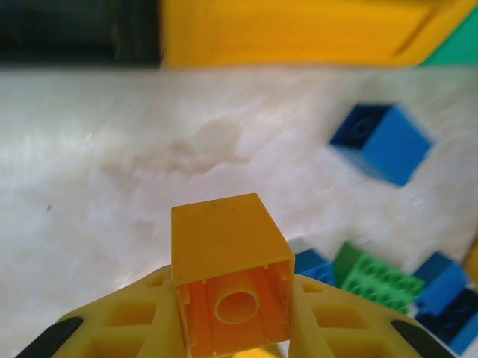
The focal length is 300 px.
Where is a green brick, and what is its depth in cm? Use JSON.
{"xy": [362, 275], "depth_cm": 18.9}
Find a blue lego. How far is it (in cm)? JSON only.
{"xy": [377, 137], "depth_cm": 15.3}
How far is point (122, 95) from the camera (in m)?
0.144
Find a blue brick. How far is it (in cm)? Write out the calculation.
Pixel: (444, 276)
Endpoints: (416, 304), (456, 264)
Span in pixels = √((456 − 416)² + (304 − 264)²) = 57 px
Real span ≈ 4.2 cm
Depth = focal length × real span ÷ span in pixels = 300 × 4.2 ÷ 57 = 22.1 cm
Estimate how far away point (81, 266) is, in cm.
15.8
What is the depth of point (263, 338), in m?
0.085
